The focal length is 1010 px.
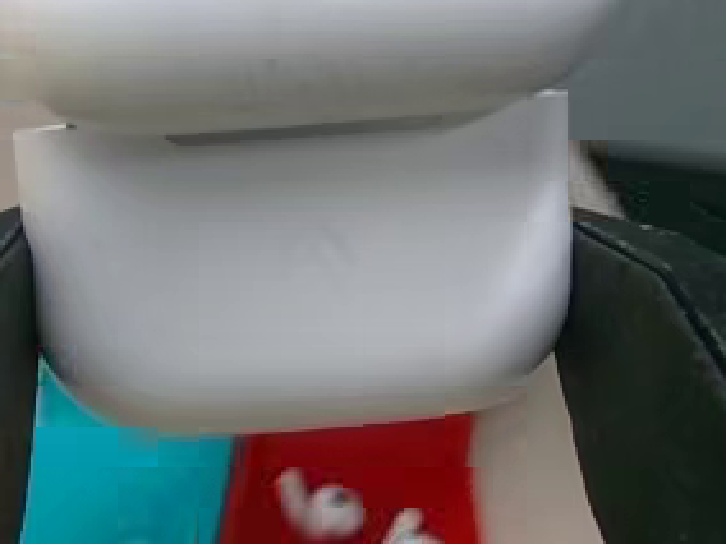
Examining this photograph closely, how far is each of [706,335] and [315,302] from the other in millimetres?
31

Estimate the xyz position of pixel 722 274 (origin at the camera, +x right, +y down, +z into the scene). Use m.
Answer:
(0.028, 0.000, 0.085)

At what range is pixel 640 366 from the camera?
0.283 ft

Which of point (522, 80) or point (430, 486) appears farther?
point (430, 486)

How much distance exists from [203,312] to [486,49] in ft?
0.11

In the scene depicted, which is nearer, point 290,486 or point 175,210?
point 175,210

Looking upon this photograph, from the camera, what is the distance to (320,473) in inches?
12.71

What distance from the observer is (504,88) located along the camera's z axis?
80mm

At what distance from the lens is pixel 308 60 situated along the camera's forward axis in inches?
2.91

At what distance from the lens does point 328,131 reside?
8.5 centimetres

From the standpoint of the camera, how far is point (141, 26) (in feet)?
0.23

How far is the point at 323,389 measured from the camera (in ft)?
0.30

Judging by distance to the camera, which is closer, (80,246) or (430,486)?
(80,246)

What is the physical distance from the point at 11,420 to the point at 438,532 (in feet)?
0.78

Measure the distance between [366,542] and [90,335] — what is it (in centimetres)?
22.7

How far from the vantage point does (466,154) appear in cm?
8.7

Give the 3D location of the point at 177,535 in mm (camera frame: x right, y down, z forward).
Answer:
(-54, 77, 296)

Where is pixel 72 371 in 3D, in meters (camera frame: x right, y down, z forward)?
(-0.027, 0.009, 0.092)

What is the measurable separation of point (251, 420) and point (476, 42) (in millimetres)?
40

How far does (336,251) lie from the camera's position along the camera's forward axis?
0.09 metres

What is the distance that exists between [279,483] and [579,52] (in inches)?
9.85
